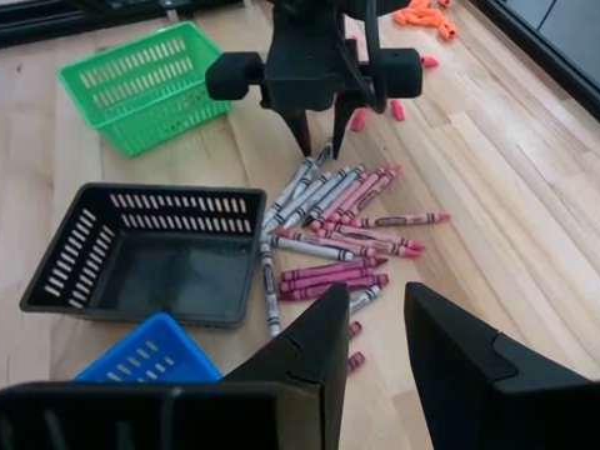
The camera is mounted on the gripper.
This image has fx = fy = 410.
If someone said the camera shows the thin crayon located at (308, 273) on the gripper's right, would you agree or disagree? Disagree.
Is there more horizontal room between the black basket located at (151, 254) and the left edge of the photo than between it and the right edge? No.
